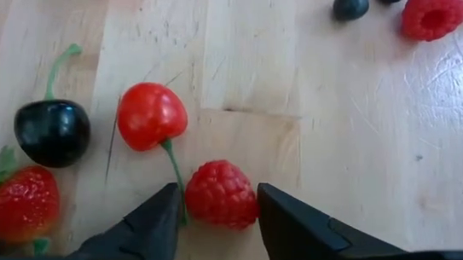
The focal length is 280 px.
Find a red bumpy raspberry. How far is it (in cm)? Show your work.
Location: (221, 195)
Edges: (185, 187), (256, 199)
Size in the image = sqrt((256 - 185)^2 + (199 - 187)^2) = 72 px
Actual size: about 2.6 cm
Depth = focal length * actual size / size in the image = 280 * 2.6 / 72 = 10.1 cm
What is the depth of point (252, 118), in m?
0.119
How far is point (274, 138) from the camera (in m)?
0.118
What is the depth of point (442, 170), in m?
0.120
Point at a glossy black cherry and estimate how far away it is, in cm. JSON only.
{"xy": [54, 132], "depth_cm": 9.4}
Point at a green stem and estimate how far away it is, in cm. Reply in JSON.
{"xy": [171, 159], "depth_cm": 11.3}
